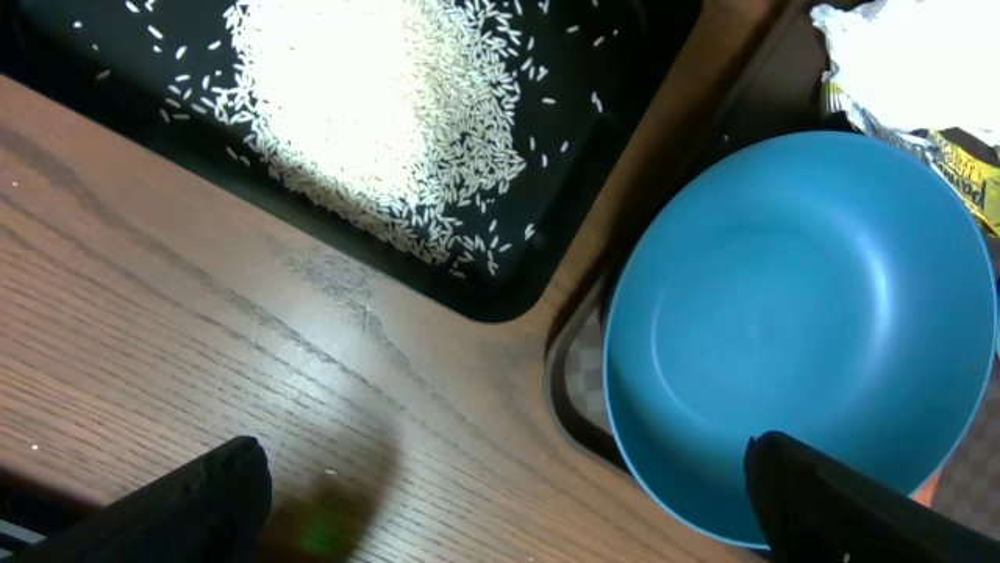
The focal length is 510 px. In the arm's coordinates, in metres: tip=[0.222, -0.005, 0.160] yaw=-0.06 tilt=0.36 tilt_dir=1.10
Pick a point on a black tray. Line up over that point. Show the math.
Black tray: pixel (50, 60)
Where the gripper would land: (454, 313)
Gap right in the image ≈ -0.177 m
Gap up in the image ≈ 0.113 m
Image right, in the arm's axes = (cos(yaw), sin(yaw)) = (cos(-0.06), sin(-0.06)) = (0.998, -0.060)
Image up, in the arm's axes = (-sin(yaw), cos(yaw)) = (0.060, 0.998)
Move = gap right × image right + gap up × image up = -0.177 × (0.998, -0.060) + 0.113 × (0.060, 0.998) = (-0.170, 0.123) m
Goal = tip + move = (0.222, -0.005) + (-0.170, 0.123) = (0.052, 0.118) m
Distance to move = √((-0.170)² + 0.123²) = 0.210 m
Lined up before moving (within 0.02 m)? 0.210 ≥ 0.02, so no
